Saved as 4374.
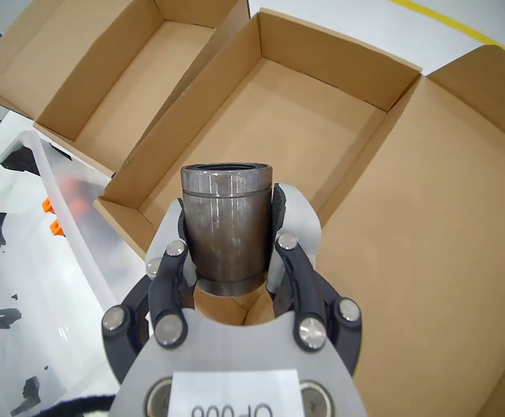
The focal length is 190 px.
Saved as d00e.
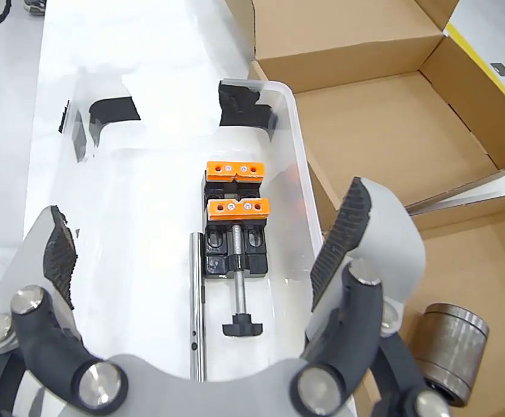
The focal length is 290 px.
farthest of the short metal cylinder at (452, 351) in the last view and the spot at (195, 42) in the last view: spot at (195, 42) in the last view
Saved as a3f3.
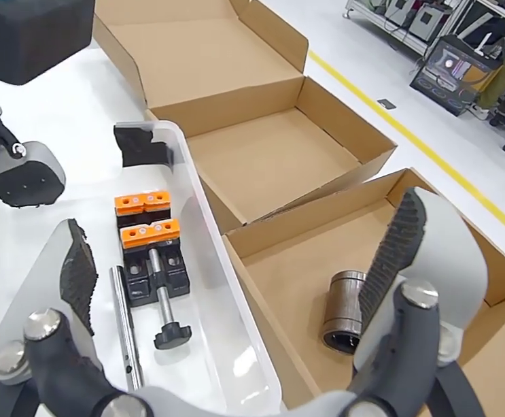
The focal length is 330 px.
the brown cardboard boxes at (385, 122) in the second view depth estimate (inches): 16.3
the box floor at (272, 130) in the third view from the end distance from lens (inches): 10.3
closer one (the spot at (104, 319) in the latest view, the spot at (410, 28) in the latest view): spot at (104, 319) in the latest view
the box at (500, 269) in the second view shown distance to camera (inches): 13.9
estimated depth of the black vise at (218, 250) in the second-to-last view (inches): 10.9
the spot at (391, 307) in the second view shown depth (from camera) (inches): 3.5
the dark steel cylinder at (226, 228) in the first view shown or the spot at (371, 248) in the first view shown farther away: spot at (371, 248) in the first view shown
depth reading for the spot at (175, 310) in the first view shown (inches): 2.5
